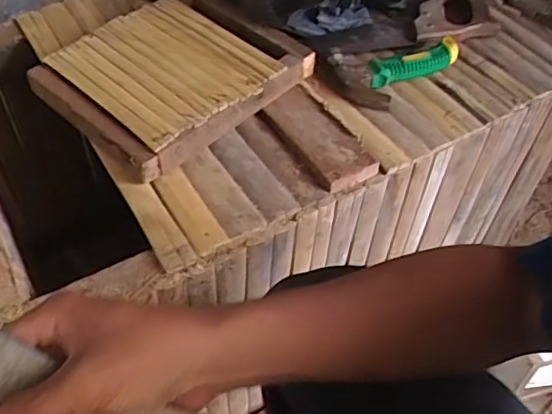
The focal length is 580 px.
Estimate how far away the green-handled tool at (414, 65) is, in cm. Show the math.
Opposite edges: (371, 76), (459, 49)
Actual size across the line of sight ≈ 10.7 cm
Apparent size = √((459 − 371)² + (76 − 49)²) = 92 px
Depth = focal length × actual size ÷ apparent size = 580 × 10.7 ÷ 92 = 67.5 cm
